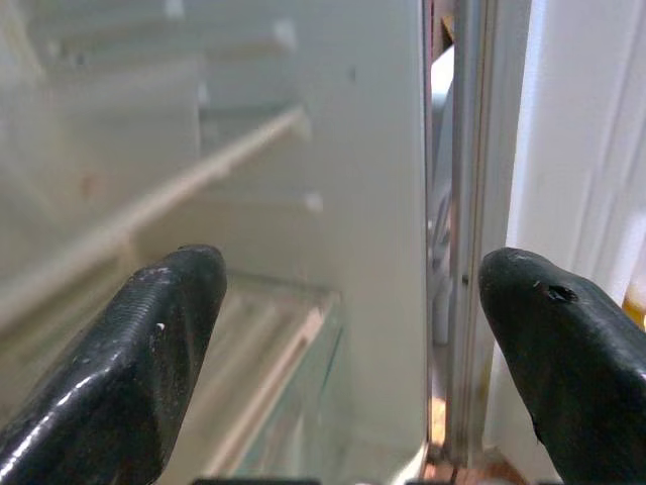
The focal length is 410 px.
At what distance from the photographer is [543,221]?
25.1 cm

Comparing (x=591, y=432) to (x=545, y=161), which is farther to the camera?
(x=545, y=161)

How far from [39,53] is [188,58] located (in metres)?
0.147

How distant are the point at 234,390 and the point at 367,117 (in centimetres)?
20.3

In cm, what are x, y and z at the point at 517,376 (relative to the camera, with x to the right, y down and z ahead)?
(4.1, 2.8, 8.6)

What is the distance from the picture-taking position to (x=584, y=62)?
0.195m

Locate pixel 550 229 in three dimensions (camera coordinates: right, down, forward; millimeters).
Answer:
(138, -8, 249)

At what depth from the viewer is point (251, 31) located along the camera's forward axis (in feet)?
0.876

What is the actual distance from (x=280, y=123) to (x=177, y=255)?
0.741 ft

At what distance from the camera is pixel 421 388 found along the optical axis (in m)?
0.413

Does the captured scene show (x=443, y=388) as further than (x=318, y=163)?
Yes

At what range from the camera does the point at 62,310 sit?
35.5 centimetres

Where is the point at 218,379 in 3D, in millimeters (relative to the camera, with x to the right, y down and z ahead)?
(-74, 95, 283)

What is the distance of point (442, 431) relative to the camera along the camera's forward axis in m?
0.450

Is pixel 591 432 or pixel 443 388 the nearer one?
pixel 591 432

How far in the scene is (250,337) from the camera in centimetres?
31.5

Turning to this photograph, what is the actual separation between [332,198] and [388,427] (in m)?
0.291

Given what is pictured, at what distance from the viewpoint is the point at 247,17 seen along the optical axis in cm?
26.3

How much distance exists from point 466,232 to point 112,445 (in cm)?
27.9

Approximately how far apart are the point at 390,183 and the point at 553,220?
0.109m

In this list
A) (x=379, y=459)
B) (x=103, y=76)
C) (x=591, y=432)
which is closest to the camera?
(x=591, y=432)

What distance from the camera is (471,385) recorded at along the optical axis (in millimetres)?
389

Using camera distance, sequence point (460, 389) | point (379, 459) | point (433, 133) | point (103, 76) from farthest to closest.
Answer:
point (379, 459), point (460, 389), point (103, 76), point (433, 133)
